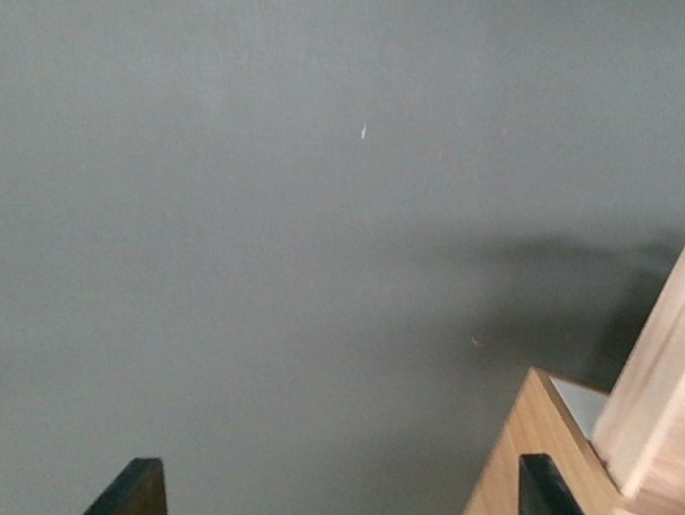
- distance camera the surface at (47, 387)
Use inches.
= 22.5
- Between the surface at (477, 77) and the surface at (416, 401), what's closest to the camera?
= surface at (477, 77)
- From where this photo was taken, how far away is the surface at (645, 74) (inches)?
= 18.2
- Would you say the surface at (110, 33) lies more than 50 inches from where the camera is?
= No
